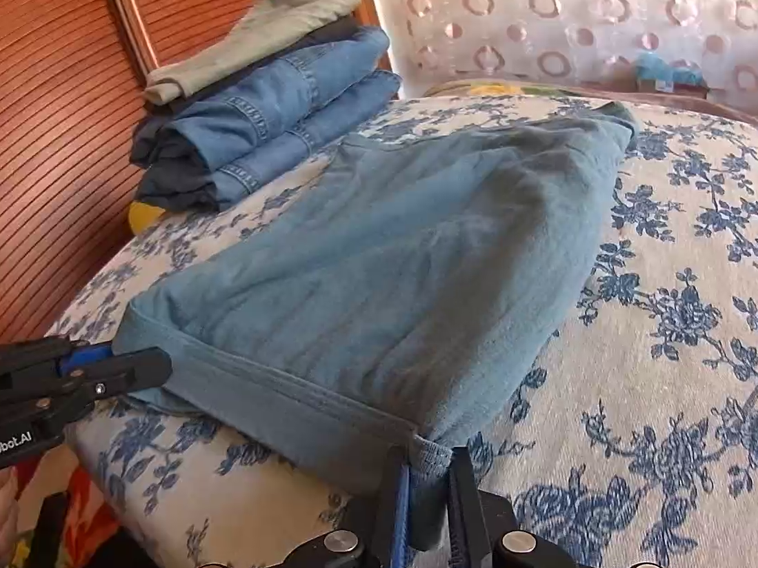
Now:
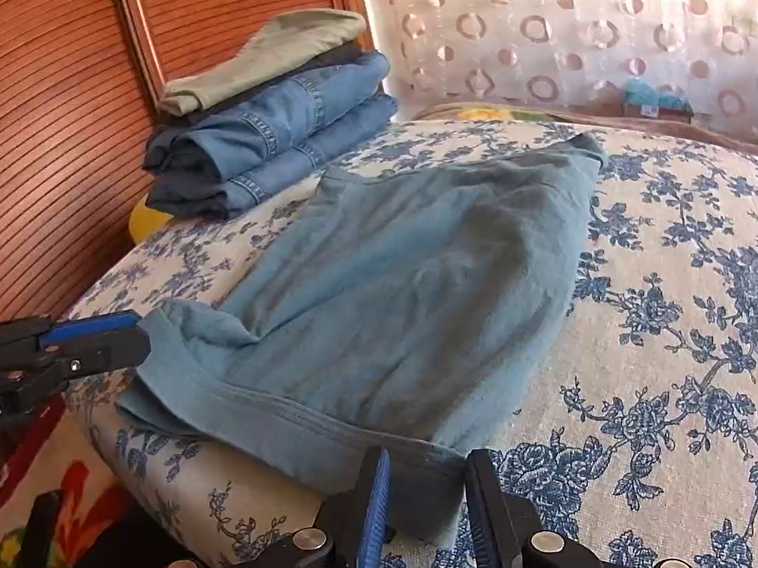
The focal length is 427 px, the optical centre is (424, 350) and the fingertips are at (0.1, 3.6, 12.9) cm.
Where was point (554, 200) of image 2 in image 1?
[580, 165]
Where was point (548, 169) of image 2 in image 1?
[576, 133]
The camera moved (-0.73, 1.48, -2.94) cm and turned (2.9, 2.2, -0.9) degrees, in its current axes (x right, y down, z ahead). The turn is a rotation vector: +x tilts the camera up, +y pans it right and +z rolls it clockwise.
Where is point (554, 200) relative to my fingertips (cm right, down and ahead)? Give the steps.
Match in image 1: (580, 165)
Lens distortion: too large to triangulate
Estimated depth ≈ 22.9 cm
Right of the camera ≈ 7.6 cm
Down from the camera ≈ -8.7 cm
From the fingertips = (right, down, depth) - fingertips = (7.6, -8.7, 22.9) - (0.1, 3.6, 12.9) = (7.5, -12.3, 10.0) cm
Would the fingertips close on that exact spot? no
